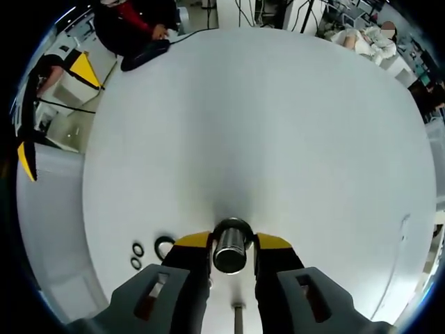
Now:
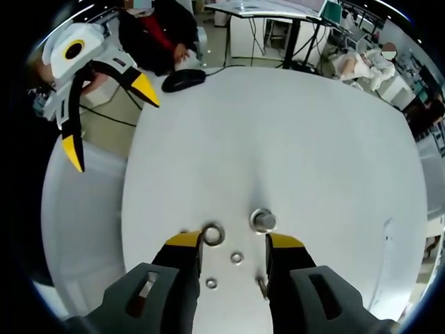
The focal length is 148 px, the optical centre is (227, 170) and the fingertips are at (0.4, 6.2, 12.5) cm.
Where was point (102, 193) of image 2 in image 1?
[65, 197]
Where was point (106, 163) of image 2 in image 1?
[64, 164]
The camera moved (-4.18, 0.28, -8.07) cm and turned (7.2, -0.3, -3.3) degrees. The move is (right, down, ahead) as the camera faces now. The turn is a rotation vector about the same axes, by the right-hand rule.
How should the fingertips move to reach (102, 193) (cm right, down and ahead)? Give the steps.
Match in image 1: (65, 197)
Lens distortion: too large to triangulate
Estimated depth ~ 21.1 cm
Right of the camera ~ -24.7 cm
Down from the camera ~ 4.5 cm
From the fingertips = (right, down, depth) - fingertips = (-24.7, 4.5, 21.1) - (0.4, 6.2, 12.5) = (-25.1, -1.7, 8.6) cm
Between the fingers? no
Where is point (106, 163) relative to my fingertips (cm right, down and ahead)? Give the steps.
Match in image 1: (64, 164)
Lens distortion: too large to triangulate
Estimated depth ~ 21.6 cm
Right of the camera ~ -23.8 cm
Down from the camera ~ -1.4 cm
From the fingertips = (right, down, depth) - fingertips = (-23.8, -1.4, 21.6) - (0.4, 6.2, 12.5) = (-24.2, -7.6, 9.1) cm
Between the fingers? no
